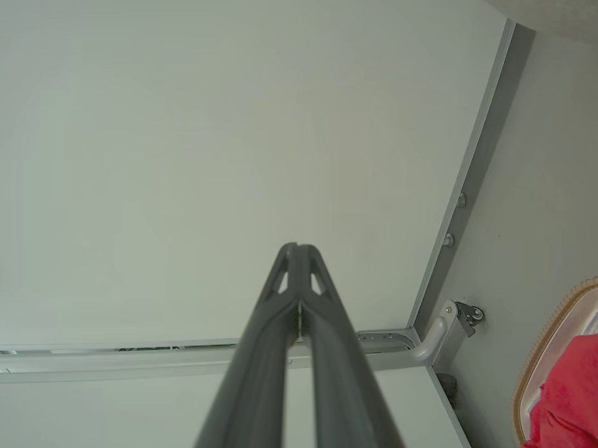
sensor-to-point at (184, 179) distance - 62.1 cm.
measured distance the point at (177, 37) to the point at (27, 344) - 84.4 cm.
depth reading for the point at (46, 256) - 66.1 cm.
